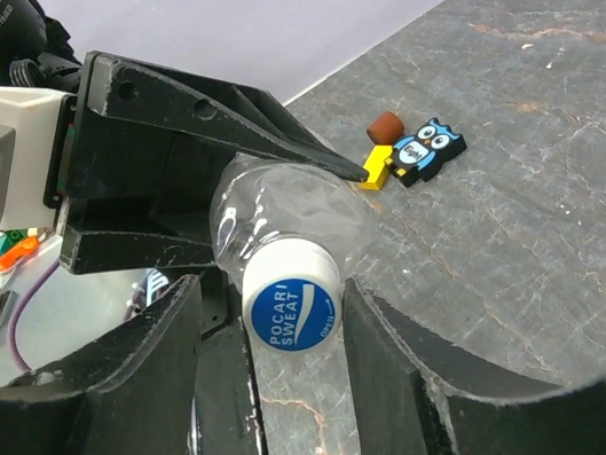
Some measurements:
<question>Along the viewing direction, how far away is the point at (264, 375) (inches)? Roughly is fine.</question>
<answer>17 in.</answer>
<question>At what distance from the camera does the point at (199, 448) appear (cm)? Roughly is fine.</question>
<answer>42 cm.</answer>
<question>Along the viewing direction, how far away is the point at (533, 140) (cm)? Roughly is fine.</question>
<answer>45 cm.</answer>
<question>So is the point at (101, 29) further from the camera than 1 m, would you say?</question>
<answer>No.</answer>
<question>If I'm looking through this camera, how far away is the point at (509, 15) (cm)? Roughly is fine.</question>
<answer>58 cm.</answer>
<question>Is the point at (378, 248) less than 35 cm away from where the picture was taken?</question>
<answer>No.</answer>
